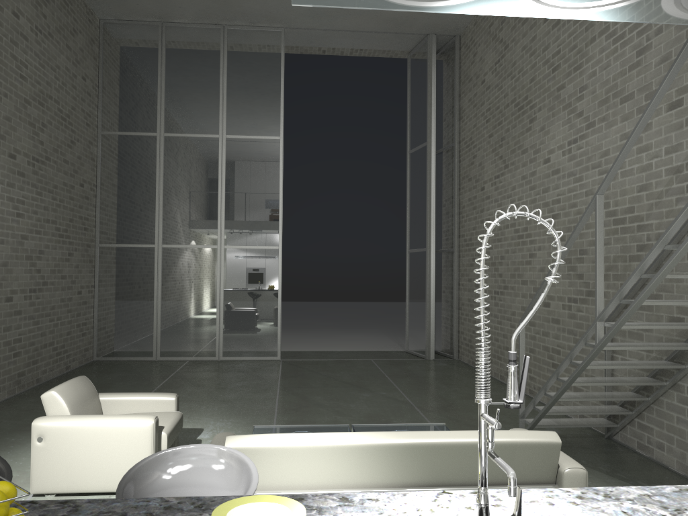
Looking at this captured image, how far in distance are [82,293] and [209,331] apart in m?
2.19

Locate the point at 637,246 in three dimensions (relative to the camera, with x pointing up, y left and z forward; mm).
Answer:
(99, -2629, 5340)

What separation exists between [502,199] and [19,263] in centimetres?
661

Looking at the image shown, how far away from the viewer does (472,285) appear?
1016 centimetres

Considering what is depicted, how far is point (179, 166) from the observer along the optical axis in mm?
10563

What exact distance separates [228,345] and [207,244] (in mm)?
1816

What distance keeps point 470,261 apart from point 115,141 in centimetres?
655

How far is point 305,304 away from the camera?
29.8m

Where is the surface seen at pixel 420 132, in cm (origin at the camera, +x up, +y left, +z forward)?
(240, -145, 1135)

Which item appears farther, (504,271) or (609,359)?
(504,271)

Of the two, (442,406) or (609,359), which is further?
(442,406)

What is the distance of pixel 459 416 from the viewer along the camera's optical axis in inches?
258

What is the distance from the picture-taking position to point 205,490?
2.05m

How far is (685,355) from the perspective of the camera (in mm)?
4670

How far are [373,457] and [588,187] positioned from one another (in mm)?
4303

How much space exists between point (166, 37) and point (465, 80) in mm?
5398

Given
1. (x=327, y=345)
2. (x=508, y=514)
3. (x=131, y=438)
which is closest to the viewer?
(x=508, y=514)

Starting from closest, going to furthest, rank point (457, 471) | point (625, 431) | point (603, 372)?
point (457, 471) < point (625, 431) < point (603, 372)

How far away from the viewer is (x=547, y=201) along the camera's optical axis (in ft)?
23.7

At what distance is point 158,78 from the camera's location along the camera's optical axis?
10.6m

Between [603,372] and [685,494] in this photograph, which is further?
[603,372]

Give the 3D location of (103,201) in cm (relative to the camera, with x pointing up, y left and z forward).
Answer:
(98, 420, 1043)

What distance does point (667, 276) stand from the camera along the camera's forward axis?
11.7 ft
